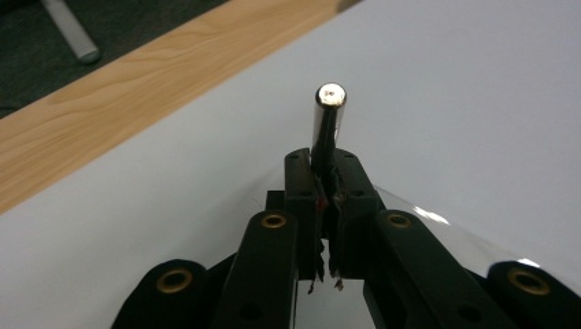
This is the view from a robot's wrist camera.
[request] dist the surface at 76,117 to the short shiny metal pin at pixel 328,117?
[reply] roughly 197 millimeters
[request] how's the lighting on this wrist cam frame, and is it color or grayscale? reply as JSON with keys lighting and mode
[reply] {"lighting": "dim", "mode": "color"}
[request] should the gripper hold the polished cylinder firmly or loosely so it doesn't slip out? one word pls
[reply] Firmly
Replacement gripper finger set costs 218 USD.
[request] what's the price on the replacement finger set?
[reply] 218 USD
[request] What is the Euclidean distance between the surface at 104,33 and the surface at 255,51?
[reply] roughly 1266 millimeters
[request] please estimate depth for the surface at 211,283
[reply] roughly 62 millimeters
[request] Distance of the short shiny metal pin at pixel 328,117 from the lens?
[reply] roughly 77 millimeters
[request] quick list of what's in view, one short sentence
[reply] A black gripper holding a shiny metal cylinder, a white surface with a clear sheet on it, a wood-look edge, and dark flooring with a grey leg-like part.
